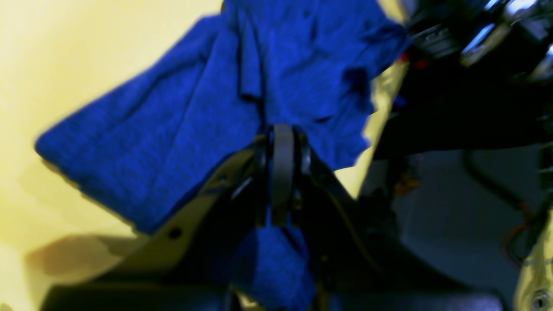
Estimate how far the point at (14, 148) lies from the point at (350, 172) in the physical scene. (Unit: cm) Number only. 26.5
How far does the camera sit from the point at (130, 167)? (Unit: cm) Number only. 12.6
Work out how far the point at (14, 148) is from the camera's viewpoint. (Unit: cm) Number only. 10.7
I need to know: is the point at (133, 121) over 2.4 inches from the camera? Yes.
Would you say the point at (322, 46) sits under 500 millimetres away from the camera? Yes.
